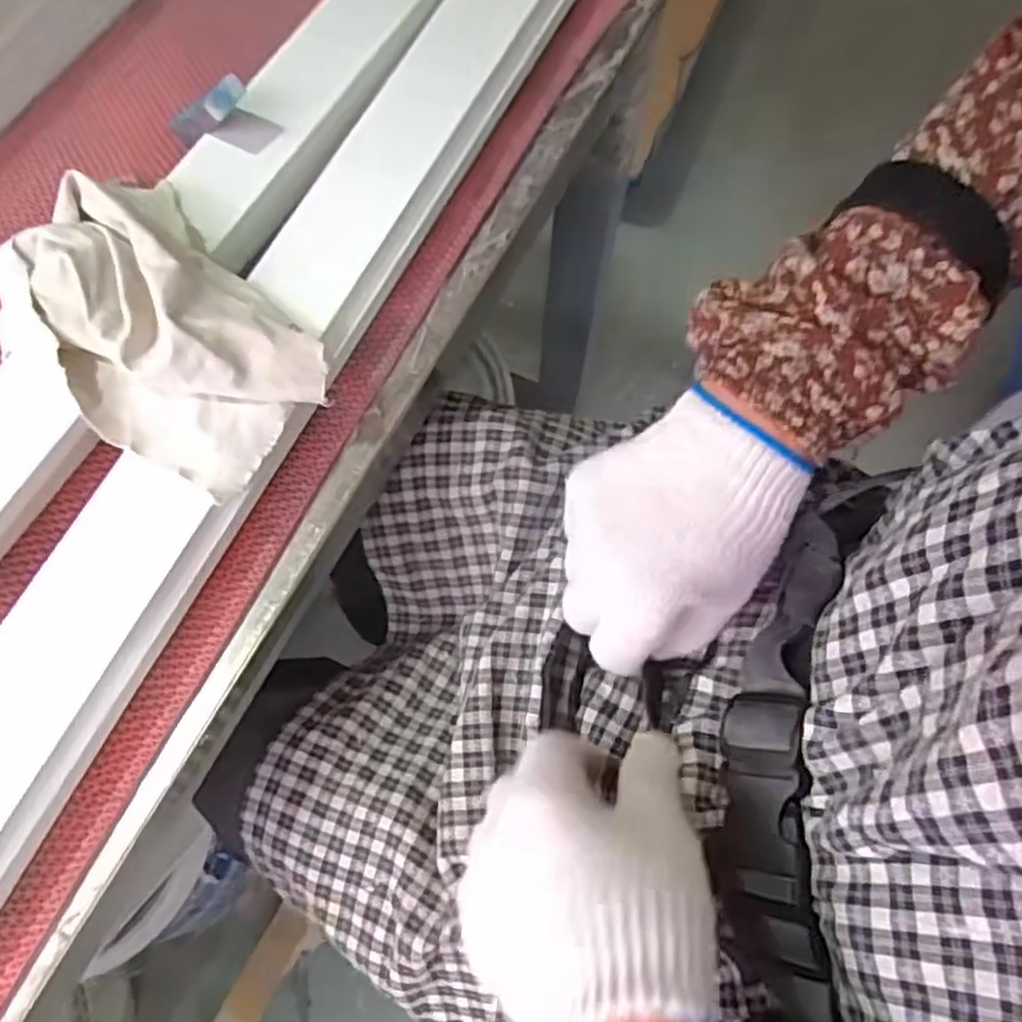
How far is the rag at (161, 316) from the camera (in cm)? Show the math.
Opposite edges: (16, 234), (268, 457)
Actual span ≈ 17.9 cm
Apparent span = √((268 − 16)² + (457 − 234)²) = 337 px
Focal length ≈ 750 px
Distance from the camera = focal length × actual span / apparent span = 750 × 17.9 / 337 = 39.8 cm
